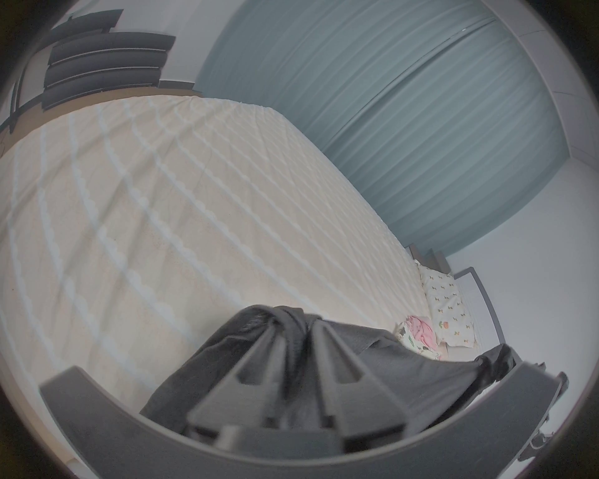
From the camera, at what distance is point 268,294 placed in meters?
0.26

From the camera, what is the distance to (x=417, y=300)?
0.79 metres

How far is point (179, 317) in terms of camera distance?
0.16 metres

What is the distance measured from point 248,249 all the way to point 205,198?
12.6 cm

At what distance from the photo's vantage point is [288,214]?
40.6cm

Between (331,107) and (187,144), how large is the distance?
1235 millimetres

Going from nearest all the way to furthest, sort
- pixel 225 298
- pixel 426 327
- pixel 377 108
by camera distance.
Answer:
pixel 225 298 → pixel 426 327 → pixel 377 108

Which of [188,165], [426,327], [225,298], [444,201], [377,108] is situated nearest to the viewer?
[225,298]

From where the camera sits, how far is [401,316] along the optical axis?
54.7 cm

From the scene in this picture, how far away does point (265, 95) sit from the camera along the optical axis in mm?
1151

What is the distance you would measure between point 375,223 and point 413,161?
28.25 inches

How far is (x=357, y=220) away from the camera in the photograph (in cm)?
73.1

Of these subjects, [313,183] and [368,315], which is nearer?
[368,315]

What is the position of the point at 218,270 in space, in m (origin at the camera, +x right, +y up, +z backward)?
(-0.120, -0.047, -0.225)

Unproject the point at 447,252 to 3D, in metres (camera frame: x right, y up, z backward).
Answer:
(1.604, -0.137, -1.364)

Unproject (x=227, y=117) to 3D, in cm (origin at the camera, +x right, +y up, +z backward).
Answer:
(-26.4, 45.4, -48.2)

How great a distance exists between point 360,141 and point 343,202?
0.80 metres

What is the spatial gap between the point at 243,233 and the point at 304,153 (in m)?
0.65

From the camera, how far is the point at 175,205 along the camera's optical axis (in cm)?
22.4

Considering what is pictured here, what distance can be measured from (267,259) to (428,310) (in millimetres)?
1148

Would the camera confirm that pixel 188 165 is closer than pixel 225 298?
No

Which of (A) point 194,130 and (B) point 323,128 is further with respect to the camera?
(B) point 323,128

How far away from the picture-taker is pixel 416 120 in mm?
887
